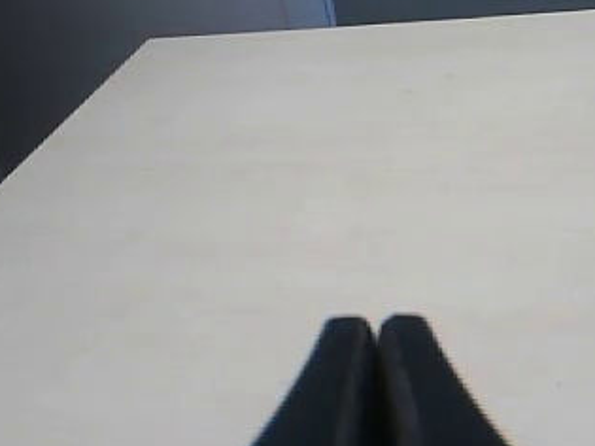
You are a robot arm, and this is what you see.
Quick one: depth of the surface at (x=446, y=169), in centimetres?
The depth is 54.5 centimetres.
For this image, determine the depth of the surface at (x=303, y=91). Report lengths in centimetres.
I'd say 67.6 centimetres.
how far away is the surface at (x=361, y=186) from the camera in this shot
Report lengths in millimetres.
About 549 millimetres.
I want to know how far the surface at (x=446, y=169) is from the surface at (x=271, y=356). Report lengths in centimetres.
About 17.4 centimetres apart.
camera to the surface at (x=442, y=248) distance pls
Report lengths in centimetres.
Roughly 48.0 centimetres.
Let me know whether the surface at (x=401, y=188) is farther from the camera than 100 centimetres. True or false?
false
